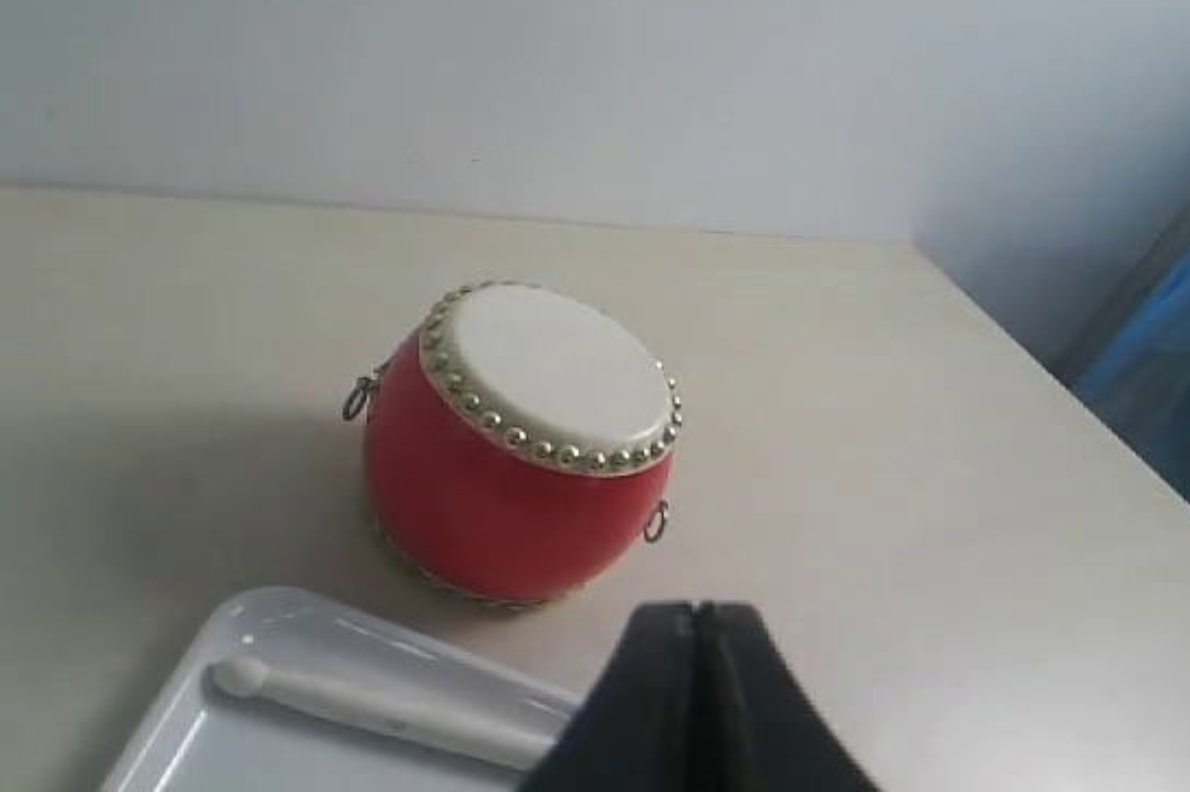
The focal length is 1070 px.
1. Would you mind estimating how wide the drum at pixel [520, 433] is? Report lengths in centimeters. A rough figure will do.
14 centimeters
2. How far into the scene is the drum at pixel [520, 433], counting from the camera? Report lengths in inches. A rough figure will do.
17 inches
